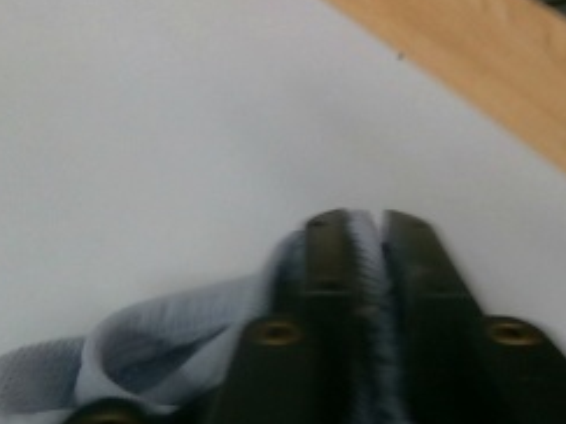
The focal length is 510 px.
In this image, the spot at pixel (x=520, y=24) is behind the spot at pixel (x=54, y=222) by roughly 62 mm.
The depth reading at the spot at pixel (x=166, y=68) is 235 mm.
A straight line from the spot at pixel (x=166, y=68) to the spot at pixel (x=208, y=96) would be 26 mm long.
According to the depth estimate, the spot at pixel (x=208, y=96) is 226 mm from the camera.
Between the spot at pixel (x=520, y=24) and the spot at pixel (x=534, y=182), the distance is 112 mm.
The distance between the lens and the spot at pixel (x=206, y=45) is 241 mm.
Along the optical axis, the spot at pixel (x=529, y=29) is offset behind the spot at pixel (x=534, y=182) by 63 mm.
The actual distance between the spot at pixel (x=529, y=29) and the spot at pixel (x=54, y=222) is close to 247 mm.
